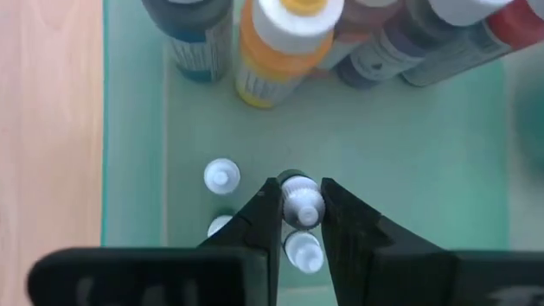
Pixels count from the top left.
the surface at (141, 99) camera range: 16.4 cm
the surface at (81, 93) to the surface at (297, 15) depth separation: 7.8 cm
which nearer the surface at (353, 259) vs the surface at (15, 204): the surface at (353, 259)
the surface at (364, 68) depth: 15.6 cm
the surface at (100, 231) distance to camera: 15.7 cm
